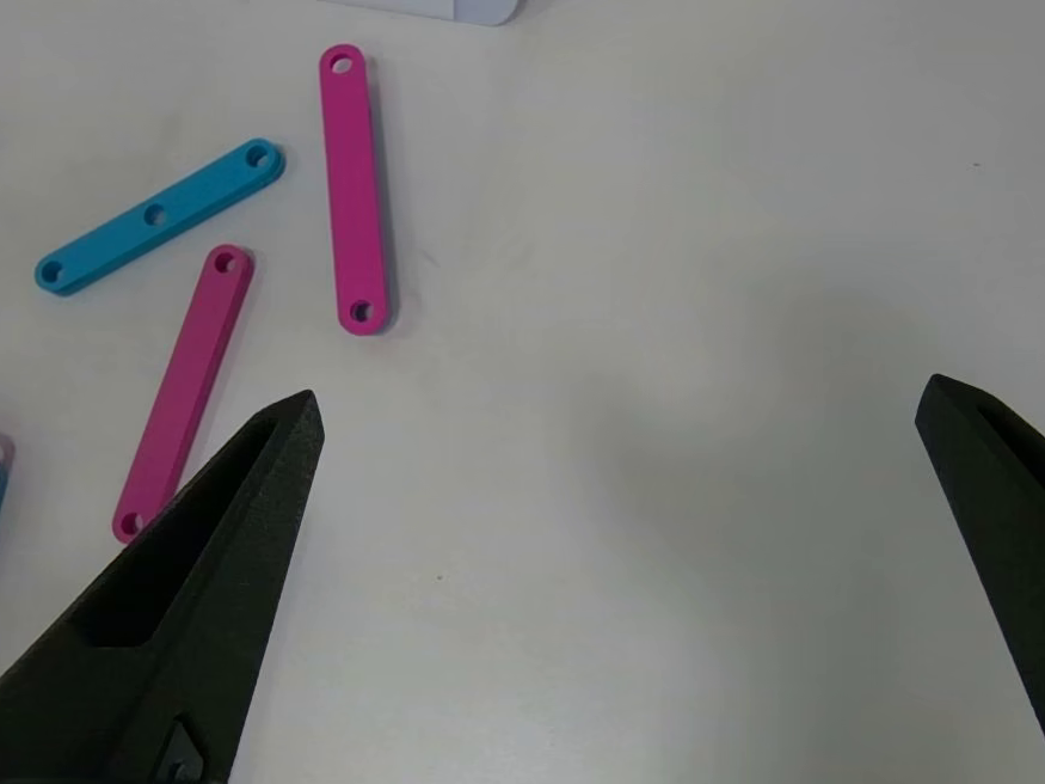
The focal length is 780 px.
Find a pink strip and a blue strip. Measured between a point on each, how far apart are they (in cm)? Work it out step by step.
Pink strip: at (154, 476), depth: about 31.0 cm
Blue strip: at (217, 187), depth: about 32.9 cm
Difference in the image plane: about 12.3 cm
Depth difference = 32.9 - 31.0 = 1.9 cm
Distance = sqrt(difference in the image plane^2 + depth difference^2) = sqrt(12.3^2 + 1.9^2) = 12.4 cm
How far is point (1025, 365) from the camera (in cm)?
28.9
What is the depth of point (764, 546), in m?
0.285
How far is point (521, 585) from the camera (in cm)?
29.2
